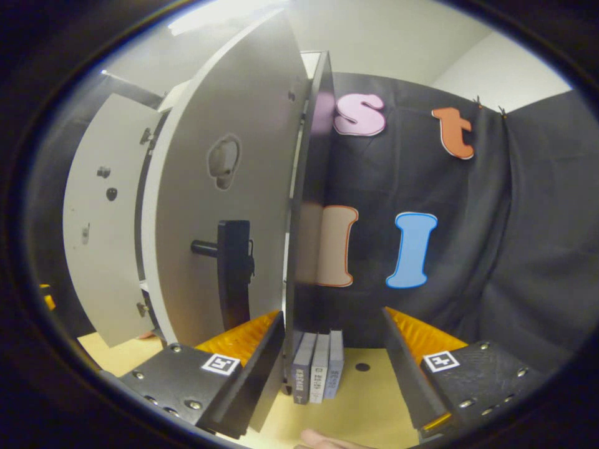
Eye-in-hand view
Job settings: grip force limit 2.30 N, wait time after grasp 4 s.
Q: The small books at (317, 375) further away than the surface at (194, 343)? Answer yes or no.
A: yes
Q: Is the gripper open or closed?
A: Open
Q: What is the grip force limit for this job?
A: The grip force limit is 2.30 N.
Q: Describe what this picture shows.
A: A fisheye view past two black and orange gripper fingers shows a light grey cabinet with an open door, a few small books standing on a yellowish surface, and colourful letters on a black cloth backdrop.
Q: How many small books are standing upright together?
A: Three
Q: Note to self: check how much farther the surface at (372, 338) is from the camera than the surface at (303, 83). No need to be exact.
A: around 38 cm
